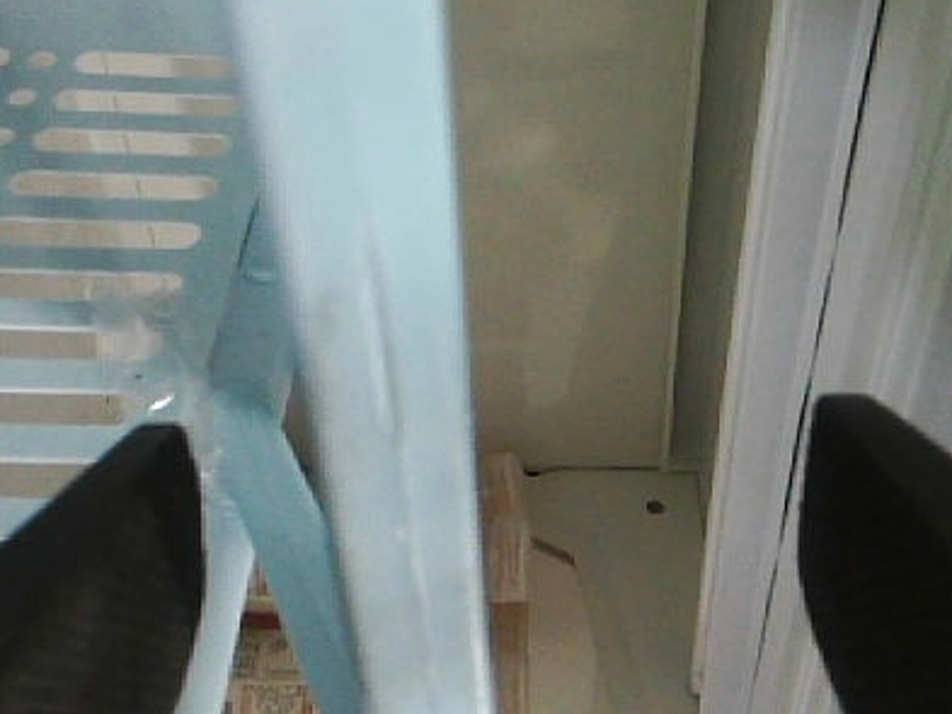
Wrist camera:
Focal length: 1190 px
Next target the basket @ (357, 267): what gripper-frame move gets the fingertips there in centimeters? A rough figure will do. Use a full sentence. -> Your fingertips get to the basket @ (357, 267) if you move the hand 1 cm to the left, 4 cm up and 3 cm back.
